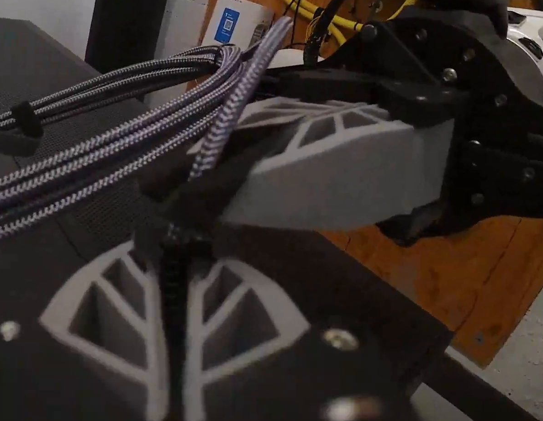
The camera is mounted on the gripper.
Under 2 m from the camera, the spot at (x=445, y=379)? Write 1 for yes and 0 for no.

1

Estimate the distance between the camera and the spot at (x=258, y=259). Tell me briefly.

Somewhere near 0.257 m.

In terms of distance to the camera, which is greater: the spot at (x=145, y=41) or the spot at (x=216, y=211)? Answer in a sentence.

The spot at (x=145, y=41) lies farther out.

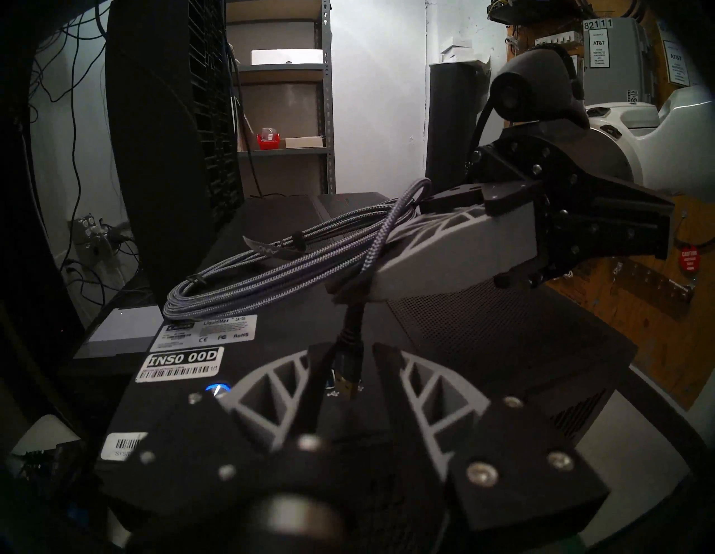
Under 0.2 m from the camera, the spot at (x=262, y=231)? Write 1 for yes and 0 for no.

0

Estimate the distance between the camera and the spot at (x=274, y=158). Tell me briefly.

Somewhere near 1.529 m.

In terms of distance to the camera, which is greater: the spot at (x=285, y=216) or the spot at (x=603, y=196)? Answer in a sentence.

The spot at (x=285, y=216) lies farther out.

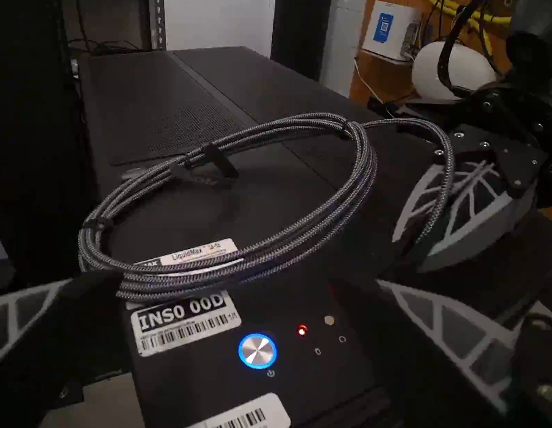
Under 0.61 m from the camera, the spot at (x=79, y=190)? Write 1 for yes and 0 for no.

1

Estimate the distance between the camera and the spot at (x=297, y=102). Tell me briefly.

Somewhere near 0.418 m.

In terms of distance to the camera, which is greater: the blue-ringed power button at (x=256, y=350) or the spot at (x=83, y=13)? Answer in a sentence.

The spot at (x=83, y=13) lies farther out.

